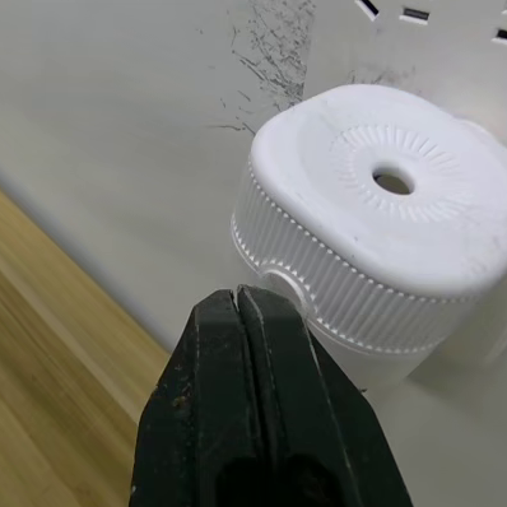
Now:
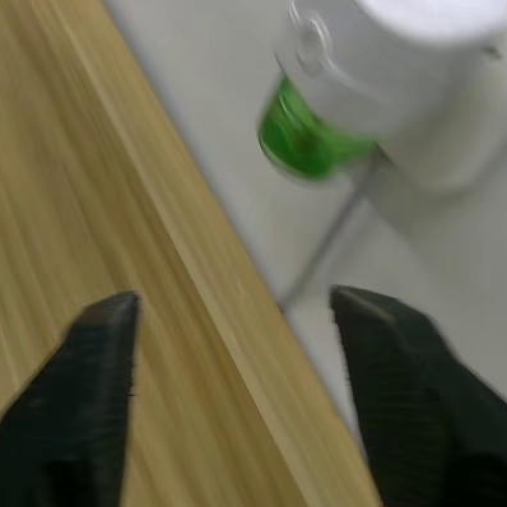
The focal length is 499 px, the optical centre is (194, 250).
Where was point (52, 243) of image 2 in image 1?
[9, 499]
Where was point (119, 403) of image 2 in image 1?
on the gripper
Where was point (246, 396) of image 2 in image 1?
out of view
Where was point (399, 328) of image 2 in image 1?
on the gripper
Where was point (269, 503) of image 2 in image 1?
out of view
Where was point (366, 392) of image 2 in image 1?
on the gripper
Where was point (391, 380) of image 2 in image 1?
on the gripper
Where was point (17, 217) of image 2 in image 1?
out of view
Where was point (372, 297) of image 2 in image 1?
on the gripper
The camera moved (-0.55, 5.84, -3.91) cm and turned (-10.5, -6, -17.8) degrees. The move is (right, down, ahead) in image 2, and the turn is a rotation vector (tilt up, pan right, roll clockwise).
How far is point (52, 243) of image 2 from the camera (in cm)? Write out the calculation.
In image 1: (9, 499)
Lens distortion: small
Without the rotation = (9, 499) rotated by (10.5, 6, 17.8) degrees = (28, 335)
Disparity in y = 335 - 243 = 92 px
Pixels from centre = 335 - 250 = 85 px
Depth = (focal length * move down - pixels from centre * move ahead) / disparity = (499 * 5.84 - 85 * (-3.91)) / 92 = (2914.16 - (-332.35)) / 92 = 3246.51 / 92 = 35.3 cm
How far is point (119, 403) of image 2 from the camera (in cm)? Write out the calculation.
In image 1: it moves with the camera, so can't triangulate
Depth by eye ~ 7.4 cm
